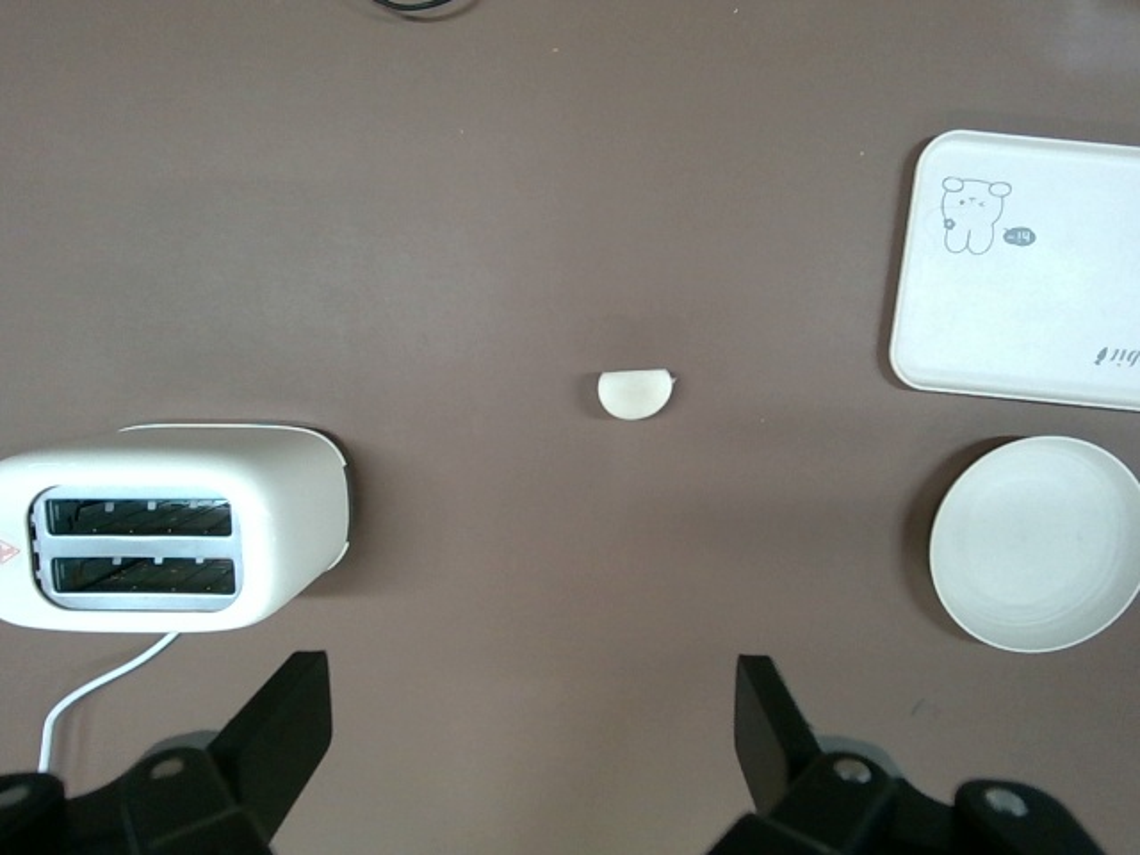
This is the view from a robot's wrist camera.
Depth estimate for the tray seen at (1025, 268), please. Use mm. 598
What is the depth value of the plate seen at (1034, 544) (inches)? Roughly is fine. 25
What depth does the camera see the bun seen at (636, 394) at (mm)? 604
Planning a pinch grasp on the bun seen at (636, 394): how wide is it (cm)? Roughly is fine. 4
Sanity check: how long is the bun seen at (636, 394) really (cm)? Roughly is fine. 6
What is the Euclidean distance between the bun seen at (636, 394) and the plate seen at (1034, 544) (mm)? 396
